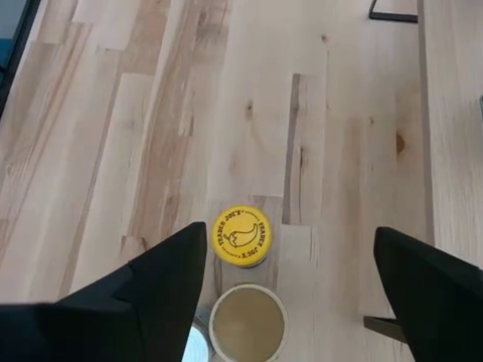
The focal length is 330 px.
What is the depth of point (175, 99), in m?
0.414
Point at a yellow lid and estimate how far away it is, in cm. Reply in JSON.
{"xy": [242, 231], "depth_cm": 25.9}
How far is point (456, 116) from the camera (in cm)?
24.4
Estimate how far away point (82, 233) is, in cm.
36.8
